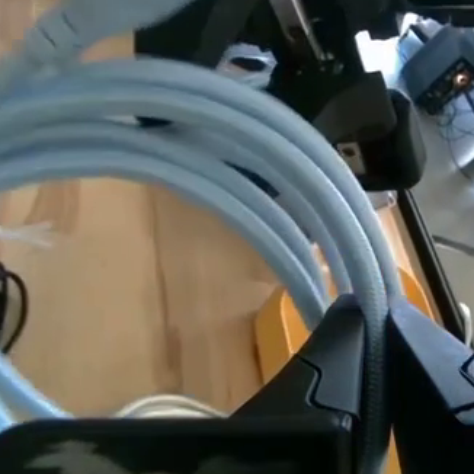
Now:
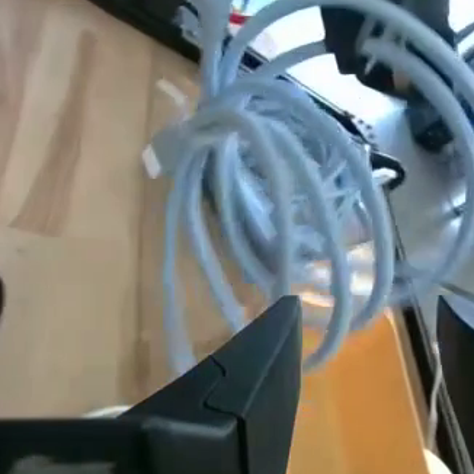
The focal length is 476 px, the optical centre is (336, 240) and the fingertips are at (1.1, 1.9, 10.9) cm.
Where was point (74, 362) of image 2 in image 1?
[107, 355]
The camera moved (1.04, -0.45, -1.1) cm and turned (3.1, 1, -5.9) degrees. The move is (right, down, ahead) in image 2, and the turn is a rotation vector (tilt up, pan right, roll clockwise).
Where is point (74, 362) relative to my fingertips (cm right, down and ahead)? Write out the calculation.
Same point in image 1: (107, 355)
Lens distortion: small
With the camera's turn undone = (107, 355) rotated by (-3.1, -1, 5.9) degrees = (81, 358)
Parallax in x = 81 − 74 = 7 px, too small to triangulate
Depth by eye ≈ 29.4 cm
Right of the camera = (x − centre x) × depth ÷ focal length = (74 − 336) × 29.4 ÷ 476 = -16.2 cm
Down from the camera = (y − centre y) × depth ÷ focal length = (362 − 240) × 29.4 ÷ 476 = 7.5 cm
Offset = (right, down, depth) − fingertips = (-16.2, 7.5, 29.4) − (1.1, 1.9, 10.9) = (-17.3, 5.6, 18.5) cm
Between the fingers? no
